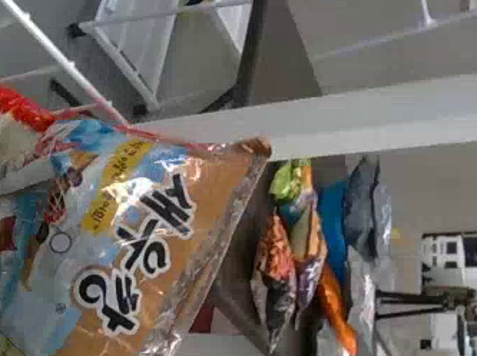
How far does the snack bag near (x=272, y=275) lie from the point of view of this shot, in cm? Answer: 99.7 cm
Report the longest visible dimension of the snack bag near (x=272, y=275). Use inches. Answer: 10.2 in
